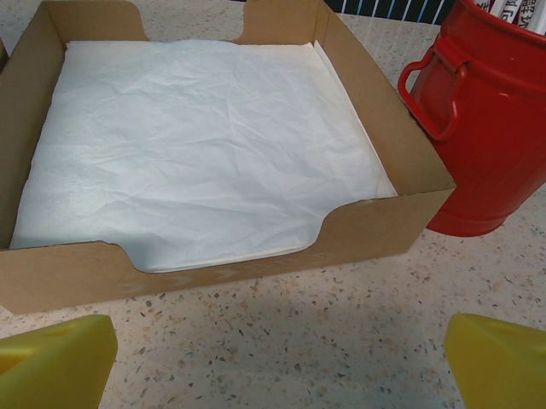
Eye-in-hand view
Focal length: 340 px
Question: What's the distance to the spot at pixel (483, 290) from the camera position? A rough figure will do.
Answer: Approximately 18 cm.

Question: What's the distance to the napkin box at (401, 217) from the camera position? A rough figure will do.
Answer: Approximately 15 cm.

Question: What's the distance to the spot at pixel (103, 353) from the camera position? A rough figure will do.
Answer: Approximately 9 cm.

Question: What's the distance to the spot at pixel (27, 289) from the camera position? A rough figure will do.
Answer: Approximately 14 cm.

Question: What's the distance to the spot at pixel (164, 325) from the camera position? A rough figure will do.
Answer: Approximately 16 cm.

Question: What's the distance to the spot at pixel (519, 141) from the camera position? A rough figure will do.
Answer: Approximately 15 cm.

